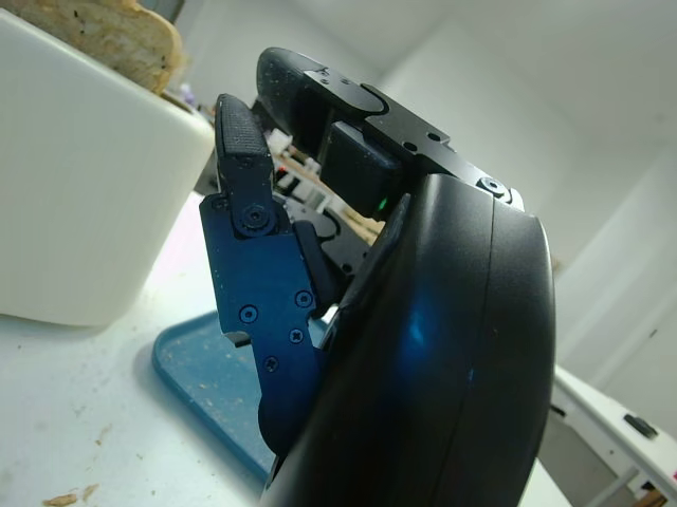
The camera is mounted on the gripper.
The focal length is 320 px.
[INFO] more remote of the point at (218, 242) and the point at (112, 415): The point at (112, 415)
[INFO] closer to camera (the point at (231, 326) vs the point at (551, 127)): The point at (231, 326)
[INFO] farther item, the point at (485, 71) vs the point at (310, 376): The point at (485, 71)
[INFO] the point at (473, 102) camera depth: 328.9 centimeters
[INFO] the point at (231, 326) / the point at (112, 415) distance: 17.4 centimeters
